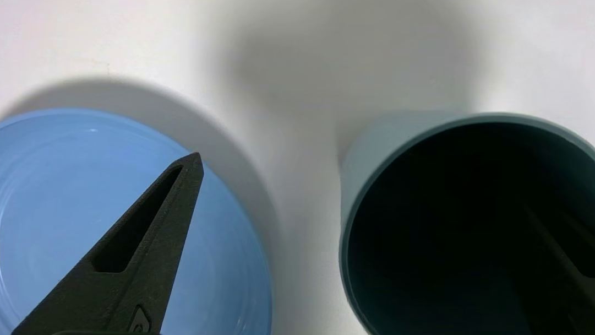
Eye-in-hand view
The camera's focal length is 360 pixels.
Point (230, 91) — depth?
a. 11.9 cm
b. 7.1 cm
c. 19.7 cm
c
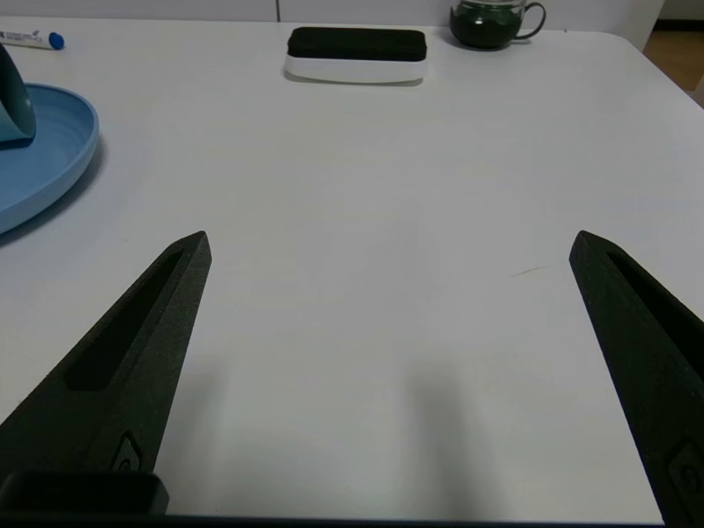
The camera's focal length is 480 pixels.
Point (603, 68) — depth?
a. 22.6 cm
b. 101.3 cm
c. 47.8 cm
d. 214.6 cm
c
